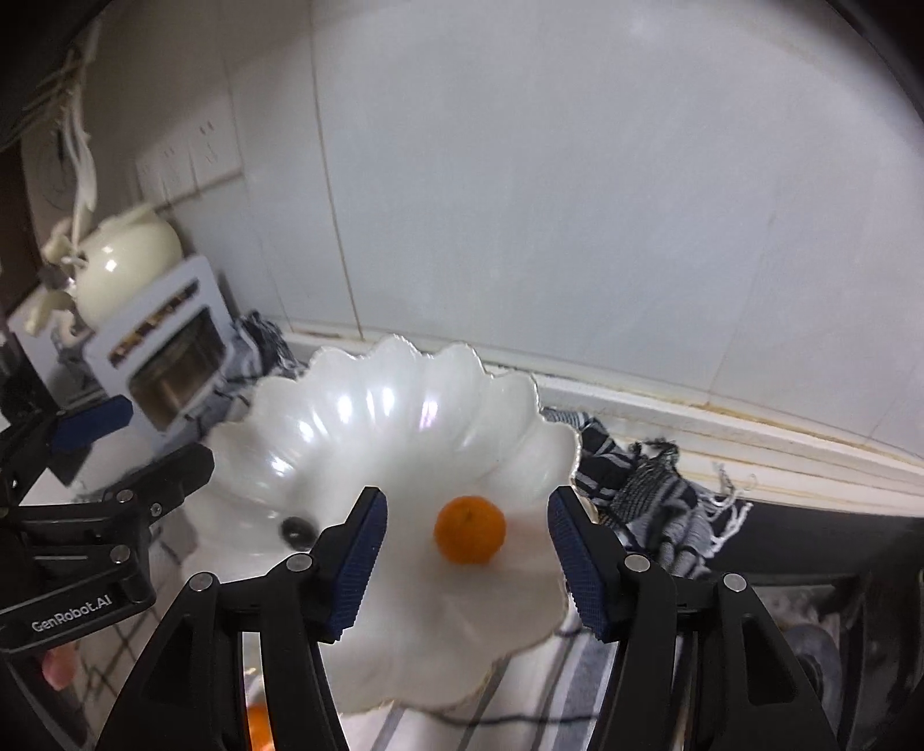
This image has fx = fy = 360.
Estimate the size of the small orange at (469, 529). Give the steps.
Real span ≈ 4.7 cm
Edges: (433, 528), (505, 530)
Apparent span = √((505 - 433)² + (530 - 528)²) = 72 px
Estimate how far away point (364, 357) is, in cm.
30.4
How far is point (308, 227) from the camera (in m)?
0.28
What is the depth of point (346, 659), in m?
0.17
